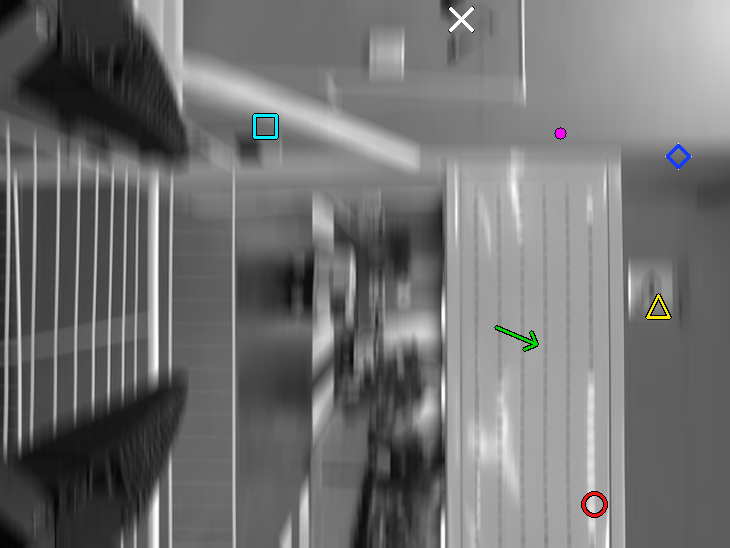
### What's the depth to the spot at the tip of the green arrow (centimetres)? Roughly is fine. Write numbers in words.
forty-nine centimetres

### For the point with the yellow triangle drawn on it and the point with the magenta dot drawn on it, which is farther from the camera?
the point with the yellow triangle drawn on it

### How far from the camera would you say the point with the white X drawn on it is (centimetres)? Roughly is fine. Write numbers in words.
one hundred fifty-one centimetres

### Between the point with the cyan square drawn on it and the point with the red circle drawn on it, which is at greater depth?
the point with the cyan square drawn on it

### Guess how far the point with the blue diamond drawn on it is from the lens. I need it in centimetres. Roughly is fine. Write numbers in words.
one hundred fifty-four centimetres

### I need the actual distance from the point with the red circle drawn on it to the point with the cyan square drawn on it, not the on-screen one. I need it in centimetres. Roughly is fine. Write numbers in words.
one hundred forty-six centimetres

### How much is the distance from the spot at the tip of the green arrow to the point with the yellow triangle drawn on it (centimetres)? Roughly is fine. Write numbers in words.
two hundred thirty centimetres

